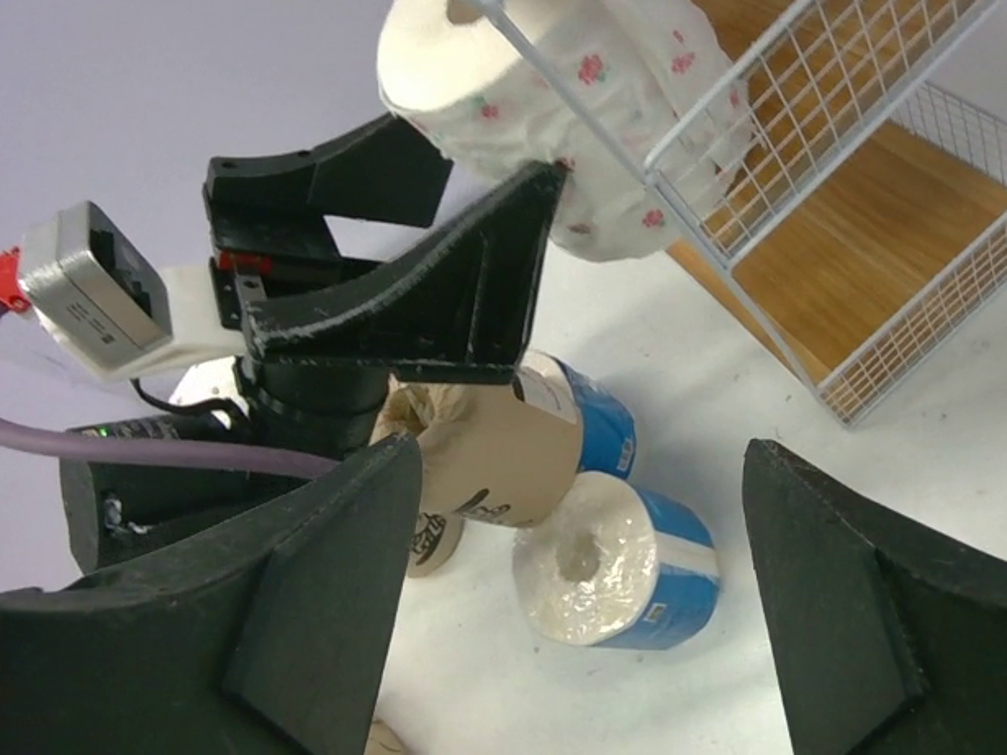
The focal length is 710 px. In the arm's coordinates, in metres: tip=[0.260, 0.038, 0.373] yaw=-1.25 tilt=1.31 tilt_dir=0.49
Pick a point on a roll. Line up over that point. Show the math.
Roll: at (616, 574)
Going straight down, the gripper lands at: (906, 585)
Error right in the picture ≈ -0.150 m
Error up in the picture ≈ 0.006 m
Picture right, in the arm's axes = (cos(yaw), sin(yaw)) = (cos(-1.25), sin(-1.25)) = (0.315, -0.949)
Picture up, in the arm's axes = (-sin(yaw), cos(yaw)) = (0.949, 0.315)
Move = error right × picture right + error up × picture up = -0.150 × (0.315, -0.949) + 0.006 × (0.949, 0.315) = (-0.042, 0.144) m
Target = tip + move = (0.260, 0.038) + (-0.042, 0.144) = (0.218, 0.182) m
Length of the move = √((-0.042)² + 0.144²) = 0.150 m
Lined up before the move (within 0.02 m)? 0.150 ≥ 0.02, so no
